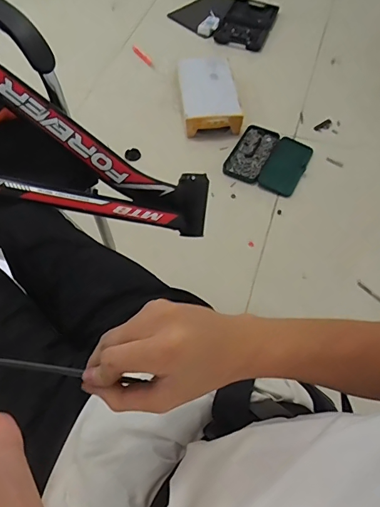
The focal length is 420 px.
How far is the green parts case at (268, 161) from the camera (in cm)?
141.5
